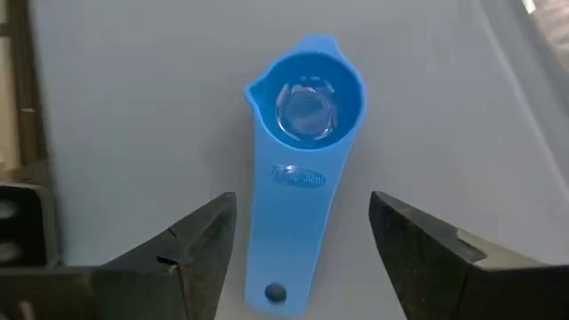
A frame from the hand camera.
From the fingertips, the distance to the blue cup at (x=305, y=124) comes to 4.5 centimeters.
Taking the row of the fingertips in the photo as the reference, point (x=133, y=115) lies above it.
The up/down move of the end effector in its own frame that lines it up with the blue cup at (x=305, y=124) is 2.4 centimeters up.
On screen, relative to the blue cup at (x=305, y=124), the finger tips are lower.
